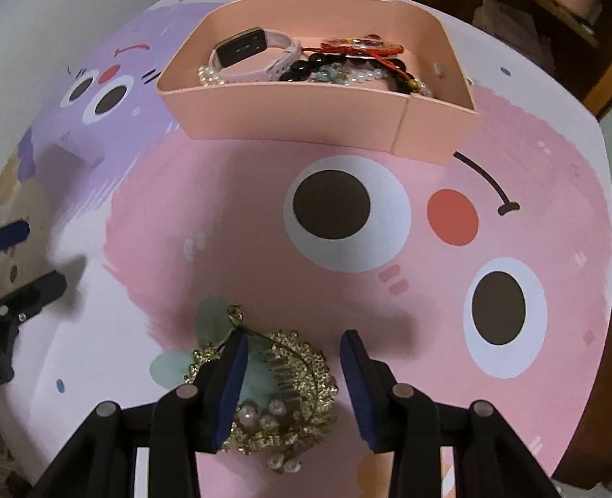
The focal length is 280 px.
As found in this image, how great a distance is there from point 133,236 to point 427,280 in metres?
0.171

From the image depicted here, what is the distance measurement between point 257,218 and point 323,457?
129 mm

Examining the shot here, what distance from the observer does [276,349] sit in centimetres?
12.5

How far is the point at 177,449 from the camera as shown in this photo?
0.157 feet

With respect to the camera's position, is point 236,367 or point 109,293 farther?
point 109,293

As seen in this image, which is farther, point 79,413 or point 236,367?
point 79,413

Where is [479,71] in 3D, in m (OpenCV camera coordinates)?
(0.159, -0.163, 0.179)

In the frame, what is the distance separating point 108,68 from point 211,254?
0.982 ft

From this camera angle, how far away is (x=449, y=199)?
0.476 ft

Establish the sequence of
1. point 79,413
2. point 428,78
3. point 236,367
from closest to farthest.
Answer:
point 236,367 < point 79,413 < point 428,78

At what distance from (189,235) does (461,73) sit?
178 mm

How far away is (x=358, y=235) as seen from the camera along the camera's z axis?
0.142 meters

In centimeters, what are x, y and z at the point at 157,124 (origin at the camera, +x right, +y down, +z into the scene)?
(-11.0, -9.6, 17.6)

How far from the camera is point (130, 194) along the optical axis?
15.9 cm

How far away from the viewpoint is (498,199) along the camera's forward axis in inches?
5.66

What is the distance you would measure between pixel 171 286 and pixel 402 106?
0.150m

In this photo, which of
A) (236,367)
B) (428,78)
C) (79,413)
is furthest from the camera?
(428,78)

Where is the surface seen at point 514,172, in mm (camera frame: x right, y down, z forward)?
(145, -55, 149)

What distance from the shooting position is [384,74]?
0.549ft

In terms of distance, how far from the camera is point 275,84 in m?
0.116

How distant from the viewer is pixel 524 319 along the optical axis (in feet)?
0.402

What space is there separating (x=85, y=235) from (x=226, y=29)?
196 mm
